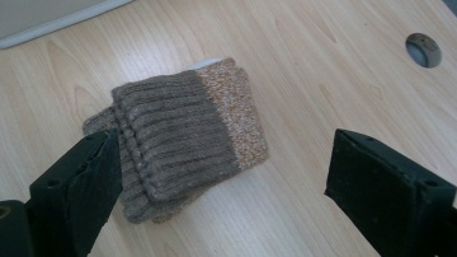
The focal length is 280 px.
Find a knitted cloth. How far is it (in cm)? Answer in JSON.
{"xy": [184, 116], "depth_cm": 19.4}
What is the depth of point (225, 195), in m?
0.252
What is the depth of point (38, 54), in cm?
26.3
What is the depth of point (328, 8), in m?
0.333
